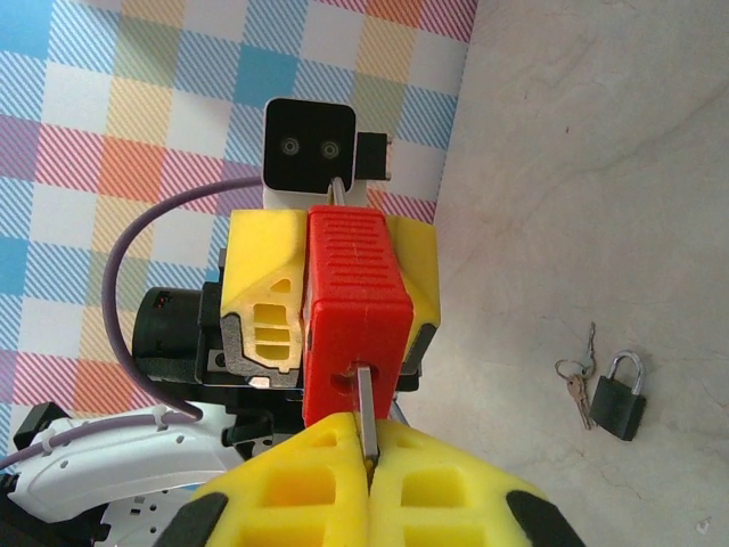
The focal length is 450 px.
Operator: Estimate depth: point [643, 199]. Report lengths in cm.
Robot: Somewhere near 29.2 cm.
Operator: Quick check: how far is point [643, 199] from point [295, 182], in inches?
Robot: They're about 9.2 in apart.
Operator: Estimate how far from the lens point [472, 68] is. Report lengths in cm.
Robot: I'd estimate 64.4 cm.
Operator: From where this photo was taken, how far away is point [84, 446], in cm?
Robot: 33.1 cm from the camera.
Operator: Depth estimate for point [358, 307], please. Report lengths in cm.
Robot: It's roughly 8.7 cm from the lens.
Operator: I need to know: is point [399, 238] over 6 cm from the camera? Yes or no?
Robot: yes
